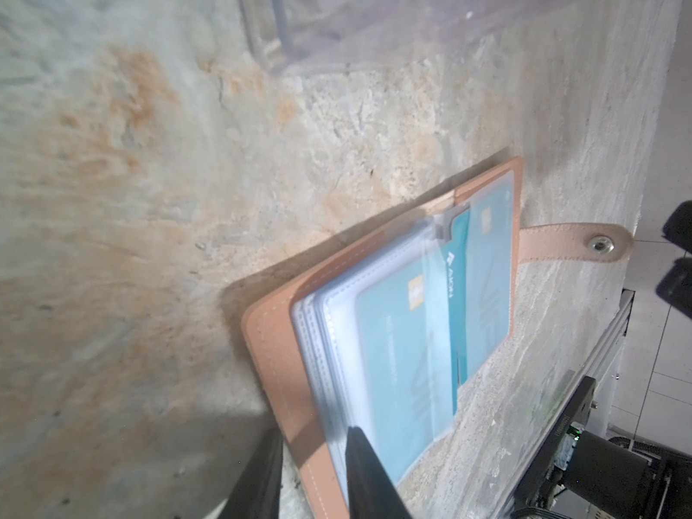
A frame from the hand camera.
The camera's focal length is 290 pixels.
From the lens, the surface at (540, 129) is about 18cm away.
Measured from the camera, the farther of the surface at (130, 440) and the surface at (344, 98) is the surface at (344, 98).
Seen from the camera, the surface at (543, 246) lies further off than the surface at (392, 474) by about 7cm.
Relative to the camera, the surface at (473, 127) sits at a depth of 14cm.
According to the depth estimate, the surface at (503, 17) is 14cm from the camera.
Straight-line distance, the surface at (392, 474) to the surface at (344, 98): 14cm.
